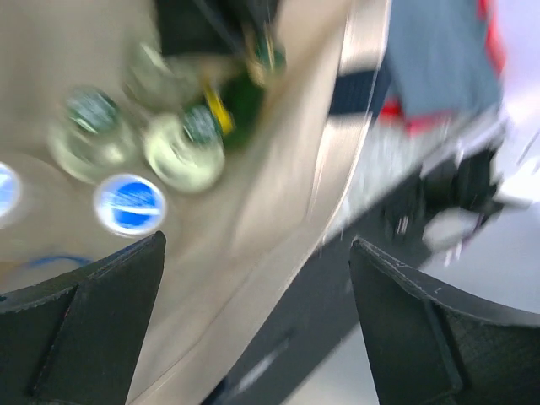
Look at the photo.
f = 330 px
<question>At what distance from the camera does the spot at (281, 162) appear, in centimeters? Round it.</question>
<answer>21 centimeters</answer>
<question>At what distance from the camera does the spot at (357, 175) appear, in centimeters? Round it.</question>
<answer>48 centimeters</answer>
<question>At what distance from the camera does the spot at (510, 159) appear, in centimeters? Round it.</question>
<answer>37 centimeters</answer>
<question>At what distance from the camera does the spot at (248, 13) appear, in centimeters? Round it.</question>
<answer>17 centimeters</answer>
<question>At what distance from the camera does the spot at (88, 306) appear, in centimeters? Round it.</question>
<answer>9 centimeters</answer>
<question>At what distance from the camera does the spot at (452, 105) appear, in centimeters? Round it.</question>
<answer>52 centimeters</answer>
